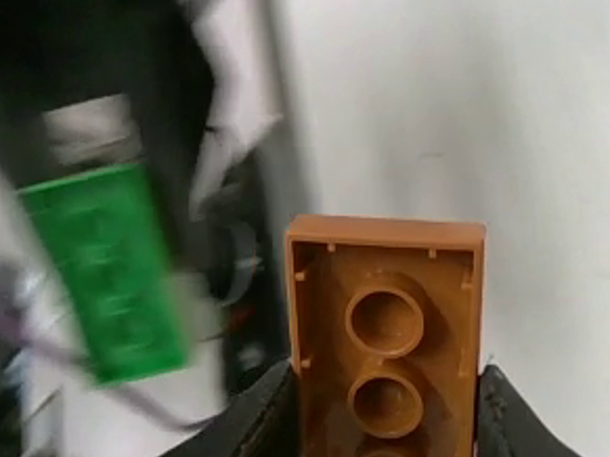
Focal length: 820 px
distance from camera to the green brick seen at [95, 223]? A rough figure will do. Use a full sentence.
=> From the viewpoint of this photo, the green brick seen at [95, 223] is 242 mm away.
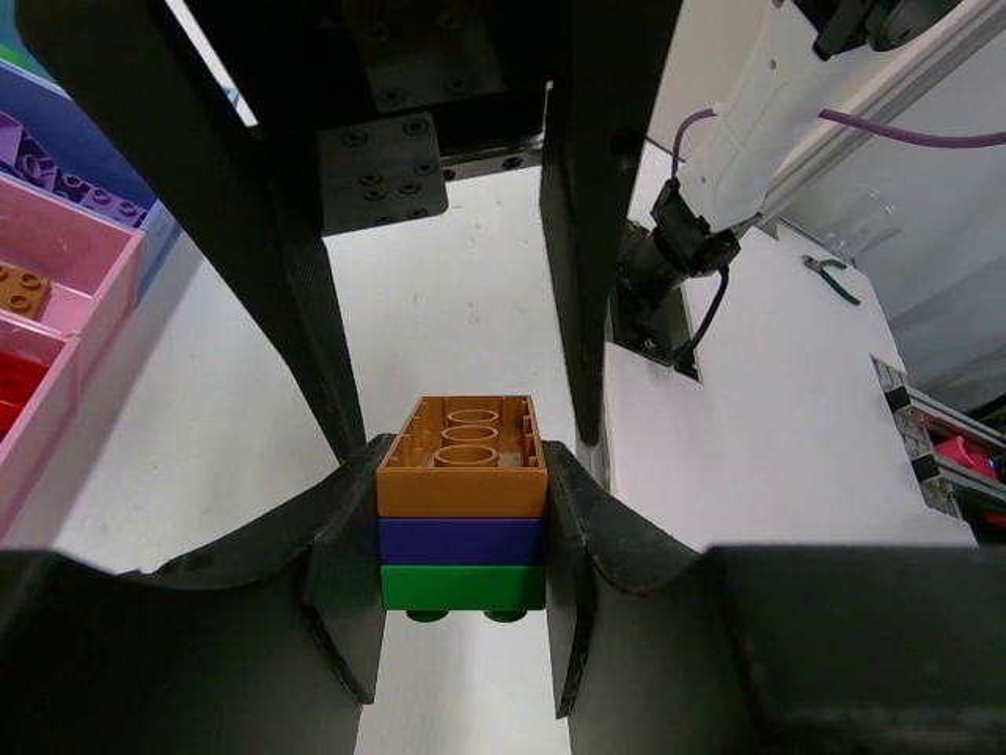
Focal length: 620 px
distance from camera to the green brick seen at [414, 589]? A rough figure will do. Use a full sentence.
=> From the viewpoint of this photo, the green brick seen at [414, 589] is 119 mm away.
